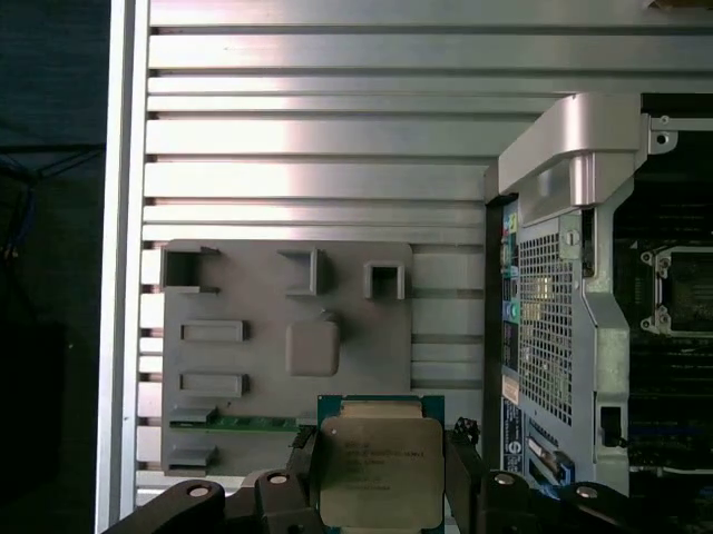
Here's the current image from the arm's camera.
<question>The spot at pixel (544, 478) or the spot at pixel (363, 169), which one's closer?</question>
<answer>Between the spot at pixel (363, 169) and the spot at pixel (544, 478), the one that comes first in depth is the spot at pixel (544, 478).</answer>
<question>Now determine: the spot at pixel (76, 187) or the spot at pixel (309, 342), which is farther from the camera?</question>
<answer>Between the spot at pixel (309, 342) and the spot at pixel (76, 187), the one that lies farther from the camera is the spot at pixel (76, 187).</answer>
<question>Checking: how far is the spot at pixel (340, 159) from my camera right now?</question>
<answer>The estimated depth of the spot at pixel (340, 159) from the camera is 15.5in.</answer>
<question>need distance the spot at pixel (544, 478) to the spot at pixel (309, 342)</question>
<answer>The segment joining the spot at pixel (544, 478) and the spot at pixel (309, 342) has a length of 8.4in.</answer>
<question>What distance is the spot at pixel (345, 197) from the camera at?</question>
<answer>Measured from the camera, the spot at pixel (345, 197) is 15.5in away.</answer>
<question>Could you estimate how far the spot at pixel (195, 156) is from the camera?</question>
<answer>The distance between the camera and the spot at pixel (195, 156) comes out to 15.8in.</answer>
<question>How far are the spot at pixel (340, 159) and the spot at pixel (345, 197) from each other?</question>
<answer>The spot at pixel (345, 197) lies at a distance from the spot at pixel (340, 159) of about 1.4in.</answer>
